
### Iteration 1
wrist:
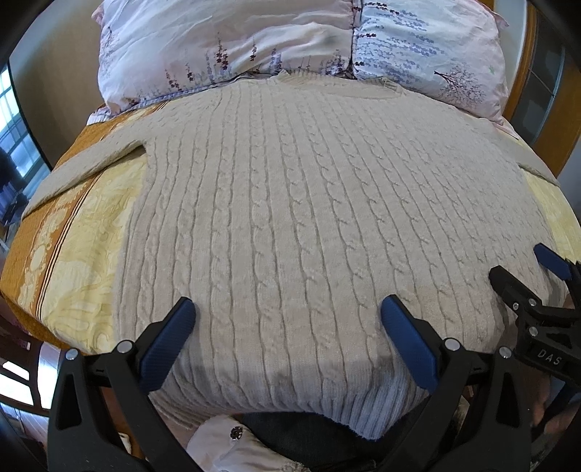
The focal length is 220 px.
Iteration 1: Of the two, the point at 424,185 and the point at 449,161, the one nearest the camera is the point at 424,185.
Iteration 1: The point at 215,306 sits 112 millimeters from the camera.

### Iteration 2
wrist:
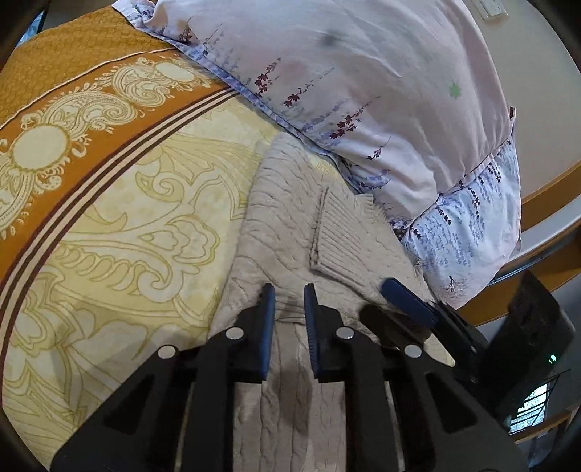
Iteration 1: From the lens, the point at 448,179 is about 168 millimeters away.
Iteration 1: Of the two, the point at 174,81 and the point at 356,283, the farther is the point at 174,81.
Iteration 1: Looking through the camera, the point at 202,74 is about 291 millimeters away.
